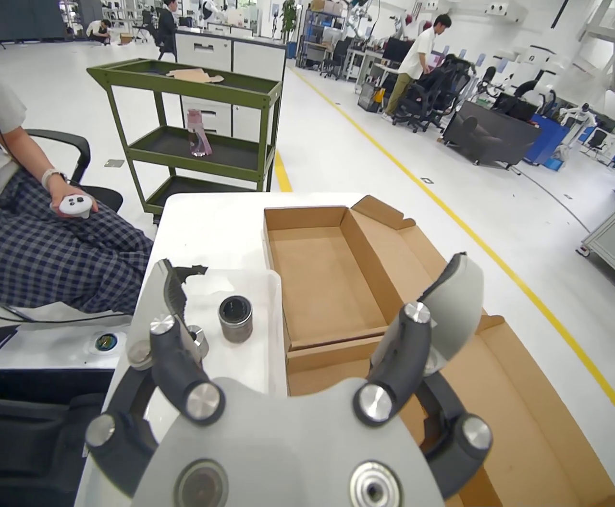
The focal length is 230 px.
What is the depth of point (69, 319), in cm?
56.0
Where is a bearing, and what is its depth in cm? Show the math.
Position in the image: (235, 312)
Opposite edges: (234, 295), (236, 343)
Size in the image = sqrt((236 - 234)**2 + (343 - 295)**2) = 48 px
Real size ~ 7.8 cm
Depth = focal length * real size / size in the image = 230 * 7.8 / 48 = 37.4 cm
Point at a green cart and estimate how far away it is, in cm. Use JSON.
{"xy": [199, 166], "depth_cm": 102.1}
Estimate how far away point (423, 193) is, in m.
2.048
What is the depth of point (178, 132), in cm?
122.3
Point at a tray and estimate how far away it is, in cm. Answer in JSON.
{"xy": [259, 288], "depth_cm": 39.2}
